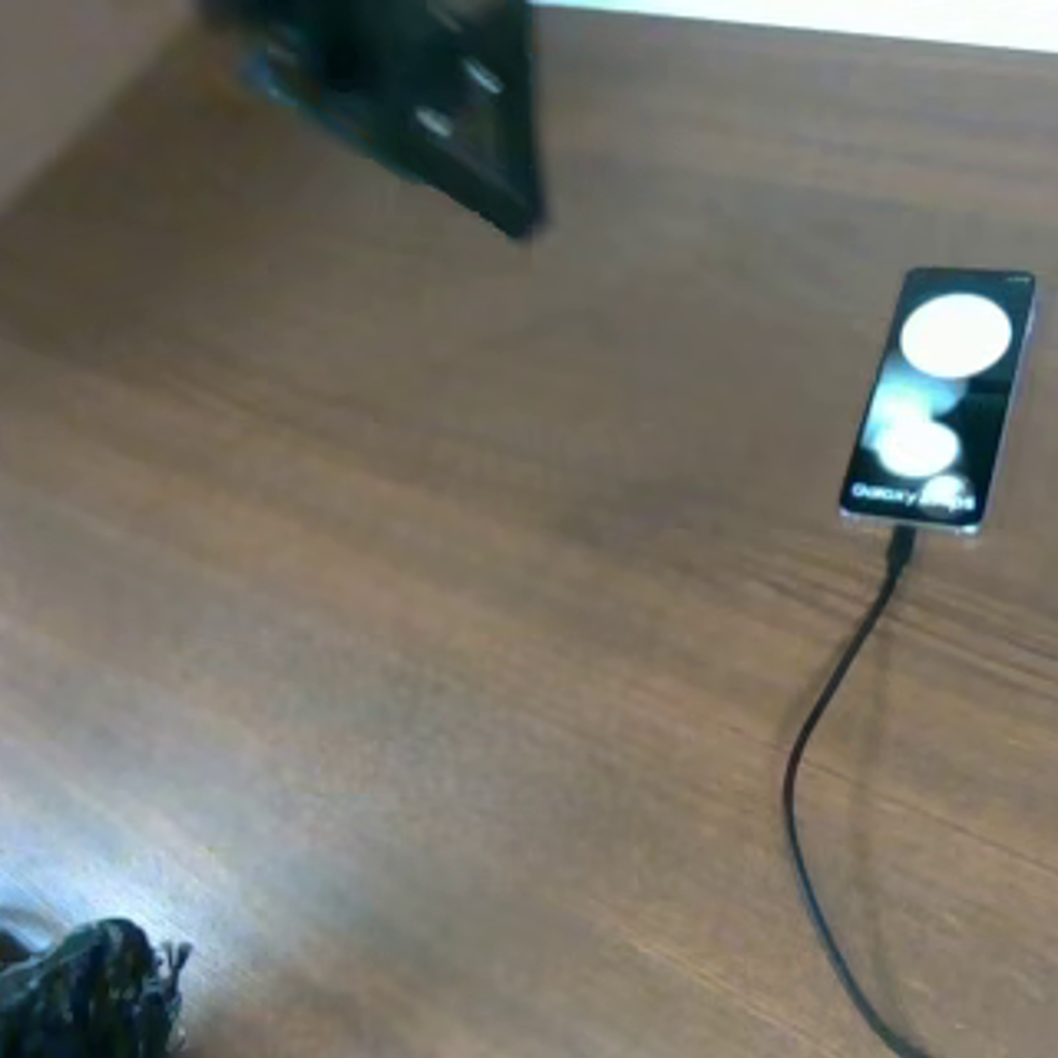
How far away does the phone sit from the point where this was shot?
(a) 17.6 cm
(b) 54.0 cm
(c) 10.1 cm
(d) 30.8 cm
b
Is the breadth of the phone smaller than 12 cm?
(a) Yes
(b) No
a
